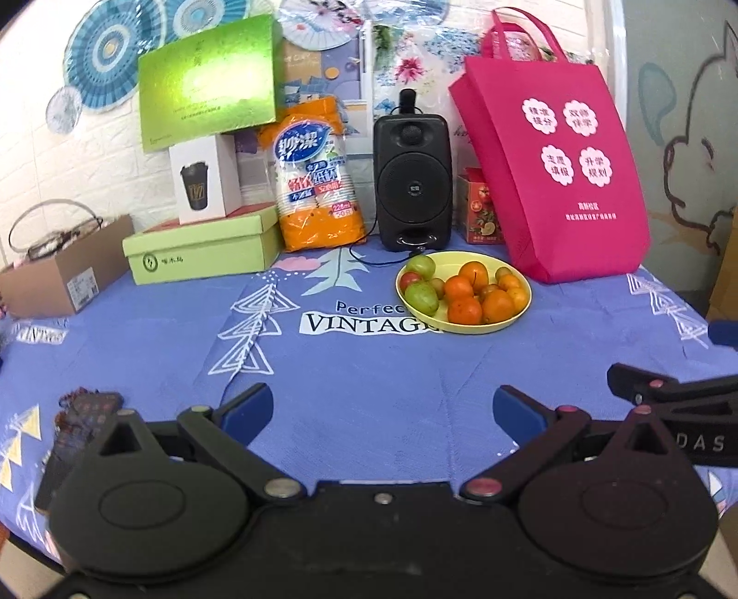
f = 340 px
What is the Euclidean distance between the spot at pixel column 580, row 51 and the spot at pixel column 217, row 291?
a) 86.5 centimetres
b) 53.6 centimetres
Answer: a
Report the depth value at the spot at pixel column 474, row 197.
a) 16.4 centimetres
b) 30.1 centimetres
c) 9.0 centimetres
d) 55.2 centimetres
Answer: d
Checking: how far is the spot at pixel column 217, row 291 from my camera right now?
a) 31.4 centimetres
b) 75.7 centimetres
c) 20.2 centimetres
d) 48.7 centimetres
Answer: d
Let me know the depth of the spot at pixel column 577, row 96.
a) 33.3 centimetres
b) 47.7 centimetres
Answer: b
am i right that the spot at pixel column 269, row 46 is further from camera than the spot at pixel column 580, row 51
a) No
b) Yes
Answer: a
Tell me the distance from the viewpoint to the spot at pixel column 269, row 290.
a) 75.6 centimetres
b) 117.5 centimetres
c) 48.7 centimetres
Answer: c
